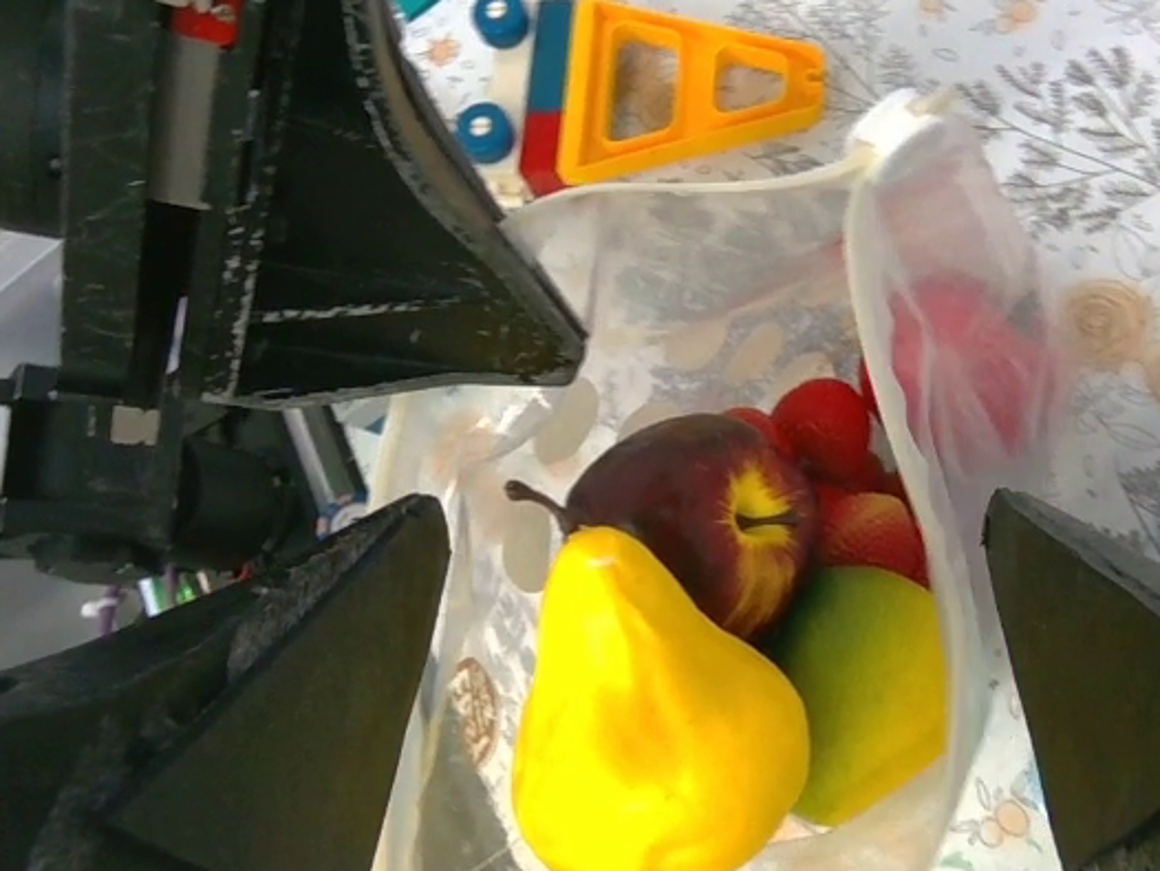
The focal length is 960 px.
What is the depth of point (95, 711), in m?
0.067
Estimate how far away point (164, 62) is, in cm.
13.0
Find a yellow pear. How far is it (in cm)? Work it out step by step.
Position in the image: (660, 737)
Endpoints: (531, 692), (793, 689)
Apparent size = √((793 - 531)² + (692 - 689)²) = 262 px
True size ≈ 6.2 cm
Depth = focal length · true size / apparent size = 960 · 6.2 / 262 = 22.7 cm
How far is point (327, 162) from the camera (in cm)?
16.8
